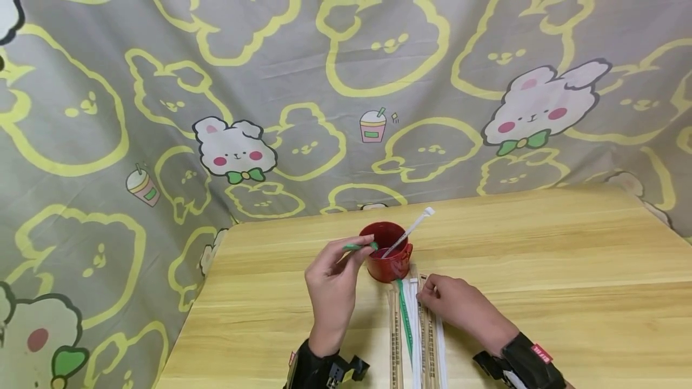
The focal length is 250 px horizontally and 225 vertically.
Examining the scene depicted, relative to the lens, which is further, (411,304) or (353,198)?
(353,198)

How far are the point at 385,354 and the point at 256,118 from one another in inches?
20.81

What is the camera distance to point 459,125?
0.503 metres

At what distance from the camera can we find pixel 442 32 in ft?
1.270

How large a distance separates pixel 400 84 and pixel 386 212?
0.349 m

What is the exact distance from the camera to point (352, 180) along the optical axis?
2.060 feet

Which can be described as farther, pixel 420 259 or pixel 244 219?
pixel 244 219

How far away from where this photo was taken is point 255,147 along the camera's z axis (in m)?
0.557

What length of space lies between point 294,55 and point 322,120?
137mm

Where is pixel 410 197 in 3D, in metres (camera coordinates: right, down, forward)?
(0.184, 0.011, 0.660)

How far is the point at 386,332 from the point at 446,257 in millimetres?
211

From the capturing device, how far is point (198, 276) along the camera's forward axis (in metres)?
0.610

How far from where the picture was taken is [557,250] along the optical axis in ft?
1.642

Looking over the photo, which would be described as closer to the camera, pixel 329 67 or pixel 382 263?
pixel 329 67

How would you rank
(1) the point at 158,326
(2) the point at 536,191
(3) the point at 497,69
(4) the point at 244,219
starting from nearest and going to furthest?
(3) the point at 497,69, (1) the point at 158,326, (2) the point at 536,191, (4) the point at 244,219

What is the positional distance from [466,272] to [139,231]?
0.632 meters

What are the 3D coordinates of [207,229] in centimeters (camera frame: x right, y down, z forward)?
(-34.1, 10.1, 65.6)

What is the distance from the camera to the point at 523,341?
0.309m

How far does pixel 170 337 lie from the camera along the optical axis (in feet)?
1.695

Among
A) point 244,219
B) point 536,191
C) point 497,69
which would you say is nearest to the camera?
point 497,69

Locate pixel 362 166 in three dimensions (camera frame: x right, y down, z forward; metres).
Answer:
(0.054, -0.070, 0.592)

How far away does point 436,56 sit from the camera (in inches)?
16.17

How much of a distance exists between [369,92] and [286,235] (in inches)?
17.19
